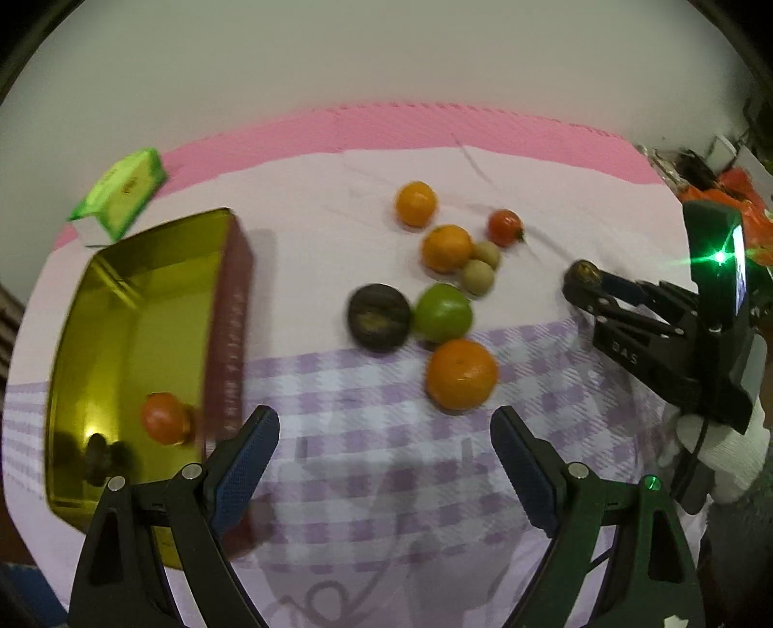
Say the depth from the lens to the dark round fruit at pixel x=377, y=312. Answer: 17.6 centimetres
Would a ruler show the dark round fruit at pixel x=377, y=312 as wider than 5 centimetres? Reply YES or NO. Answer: NO
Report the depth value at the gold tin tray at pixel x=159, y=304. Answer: 20.5 centimetres
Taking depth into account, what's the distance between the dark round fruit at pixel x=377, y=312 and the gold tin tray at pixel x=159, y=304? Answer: 19.3 centimetres
